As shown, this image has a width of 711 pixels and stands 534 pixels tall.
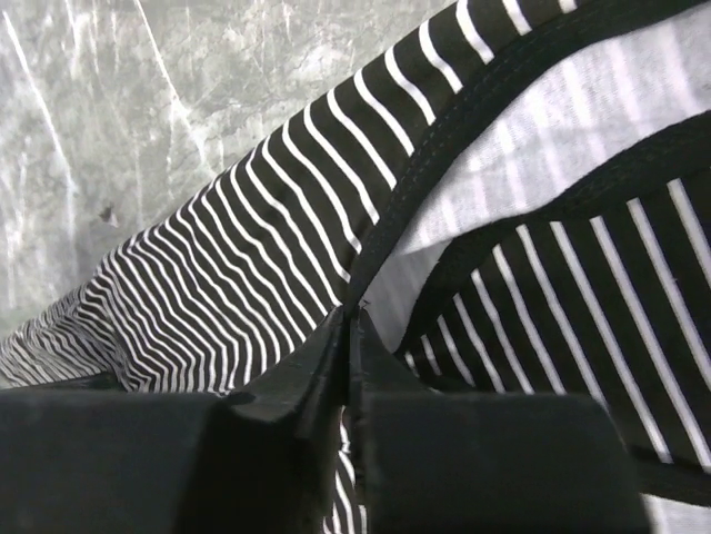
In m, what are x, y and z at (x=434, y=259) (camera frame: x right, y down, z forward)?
(0.023, -0.002, 0.140)

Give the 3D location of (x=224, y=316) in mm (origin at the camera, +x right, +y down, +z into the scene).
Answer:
(-66, 24, 206)

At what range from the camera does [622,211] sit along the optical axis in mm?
110

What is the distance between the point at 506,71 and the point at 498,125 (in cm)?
1.3

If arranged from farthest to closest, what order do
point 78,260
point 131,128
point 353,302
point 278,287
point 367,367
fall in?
point 78,260, point 131,128, point 278,287, point 353,302, point 367,367

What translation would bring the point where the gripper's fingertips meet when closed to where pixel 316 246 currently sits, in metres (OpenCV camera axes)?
(-0.013, -0.025, 0.014)

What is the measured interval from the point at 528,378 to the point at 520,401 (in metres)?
0.112

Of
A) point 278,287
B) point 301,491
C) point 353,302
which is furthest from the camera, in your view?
point 278,287

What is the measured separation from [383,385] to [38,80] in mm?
274

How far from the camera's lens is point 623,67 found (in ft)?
0.325

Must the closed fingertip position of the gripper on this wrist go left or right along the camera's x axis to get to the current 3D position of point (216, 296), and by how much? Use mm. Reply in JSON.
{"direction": "left", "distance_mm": 64}

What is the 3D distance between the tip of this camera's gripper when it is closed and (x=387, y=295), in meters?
0.016

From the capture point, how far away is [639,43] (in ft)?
0.318

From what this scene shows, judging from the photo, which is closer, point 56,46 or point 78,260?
point 56,46

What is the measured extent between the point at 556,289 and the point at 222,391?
0.172 metres

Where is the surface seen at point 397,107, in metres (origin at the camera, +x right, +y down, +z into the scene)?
(0.010, -0.047, 0.129)

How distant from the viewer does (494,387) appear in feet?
0.465

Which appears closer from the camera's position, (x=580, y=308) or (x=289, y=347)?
(x=580, y=308)

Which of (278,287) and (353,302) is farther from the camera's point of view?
(278,287)

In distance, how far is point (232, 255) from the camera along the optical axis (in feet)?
0.618

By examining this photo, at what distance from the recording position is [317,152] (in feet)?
0.486

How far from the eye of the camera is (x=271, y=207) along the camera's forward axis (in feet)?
0.552

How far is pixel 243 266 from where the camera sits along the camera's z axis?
7.40 inches

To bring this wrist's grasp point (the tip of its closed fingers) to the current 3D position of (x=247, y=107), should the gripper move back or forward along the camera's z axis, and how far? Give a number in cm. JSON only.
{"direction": "forward", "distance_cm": 2.1}

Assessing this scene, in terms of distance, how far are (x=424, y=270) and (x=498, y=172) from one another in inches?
1.57

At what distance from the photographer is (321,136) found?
0.476 feet
